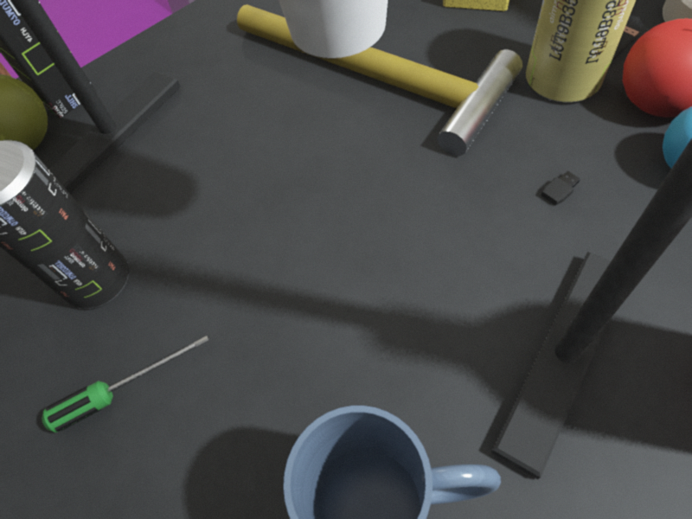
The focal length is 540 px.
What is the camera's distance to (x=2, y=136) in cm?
45.8

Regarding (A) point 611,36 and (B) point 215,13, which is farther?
(B) point 215,13

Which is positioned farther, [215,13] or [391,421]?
[215,13]

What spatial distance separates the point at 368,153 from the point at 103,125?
0.781 feet

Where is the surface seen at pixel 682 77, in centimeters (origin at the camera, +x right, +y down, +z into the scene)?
(25.2, -13.7, 40.5)

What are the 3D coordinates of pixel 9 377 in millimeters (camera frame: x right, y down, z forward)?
(-243, 85, 390)

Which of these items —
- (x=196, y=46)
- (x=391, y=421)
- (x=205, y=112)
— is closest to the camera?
(x=391, y=421)

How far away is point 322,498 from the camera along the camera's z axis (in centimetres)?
32.6

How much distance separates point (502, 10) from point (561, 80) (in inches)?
5.43

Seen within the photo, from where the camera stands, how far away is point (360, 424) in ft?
0.907

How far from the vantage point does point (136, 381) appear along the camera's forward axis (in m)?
0.379

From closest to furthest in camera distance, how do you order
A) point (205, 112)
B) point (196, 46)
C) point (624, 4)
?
point (624, 4) → point (205, 112) → point (196, 46)

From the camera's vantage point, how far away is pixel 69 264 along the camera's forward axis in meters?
0.361

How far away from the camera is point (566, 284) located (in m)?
0.387

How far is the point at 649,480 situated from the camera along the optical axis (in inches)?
12.53

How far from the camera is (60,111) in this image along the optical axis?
1.708 feet

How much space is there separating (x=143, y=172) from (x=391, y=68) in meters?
0.240

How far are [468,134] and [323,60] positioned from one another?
0.181 meters

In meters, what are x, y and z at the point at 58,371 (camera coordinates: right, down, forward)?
(-0.207, 0.081, 0.389)

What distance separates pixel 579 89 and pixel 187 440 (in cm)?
41.4

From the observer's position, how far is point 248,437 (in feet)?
1.156

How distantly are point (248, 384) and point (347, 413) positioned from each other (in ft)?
0.433
